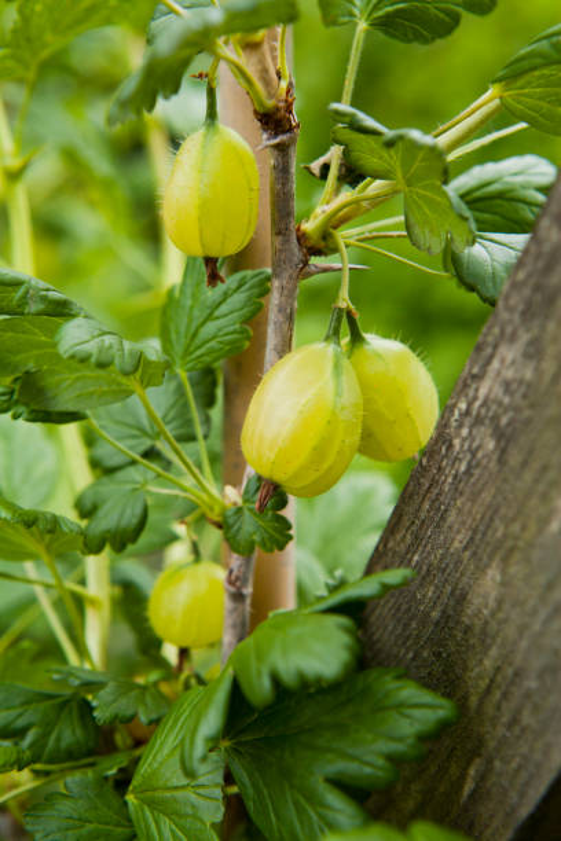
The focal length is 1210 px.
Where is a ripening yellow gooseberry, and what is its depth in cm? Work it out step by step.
Location: (304, 419)
Edge pixels: (285, 489), (327, 338)
Apparent size = sqrt((327 - 285)^2 + (489 - 338)^2) = 157 px
Actual size ≈ 2.2 cm
Depth = focal length * actual size / apparent size = 1210 * 2.2 / 157 = 17.0 cm
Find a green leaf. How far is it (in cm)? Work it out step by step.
Location: (413, 182)
Edge pixels: (343, 125), (468, 245)
Apparent size = sqrt((468 - 343)^2 + (245 - 125)^2) = 173 px
Actual size ≈ 2.4 cm
Depth = focal length * actual size / apparent size = 1210 * 2.4 / 173 = 16.8 cm
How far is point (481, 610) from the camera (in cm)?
16.2
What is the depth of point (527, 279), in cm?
15.0
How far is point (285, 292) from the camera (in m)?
0.18
